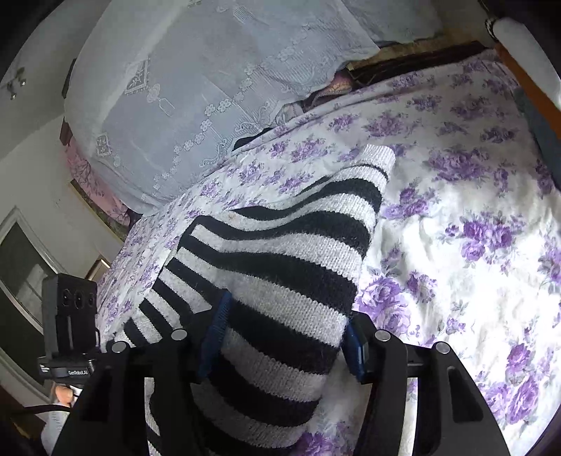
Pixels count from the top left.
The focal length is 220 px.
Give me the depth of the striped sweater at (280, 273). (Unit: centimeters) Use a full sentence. The depth of the striped sweater at (280, 273) is 9.9 cm.
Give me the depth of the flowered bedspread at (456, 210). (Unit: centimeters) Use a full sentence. The depth of the flowered bedspread at (456, 210) is 12.0 cm.
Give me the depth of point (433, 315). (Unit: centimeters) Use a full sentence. The depth of point (433, 315) is 9.0 cm.
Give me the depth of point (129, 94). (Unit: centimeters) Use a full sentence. The depth of point (129, 94) is 56.8 cm.
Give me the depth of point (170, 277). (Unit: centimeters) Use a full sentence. The depth of point (170, 277) is 19.9 cm.
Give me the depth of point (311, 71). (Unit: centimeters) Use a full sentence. The depth of point (311, 71) is 44.1 cm.
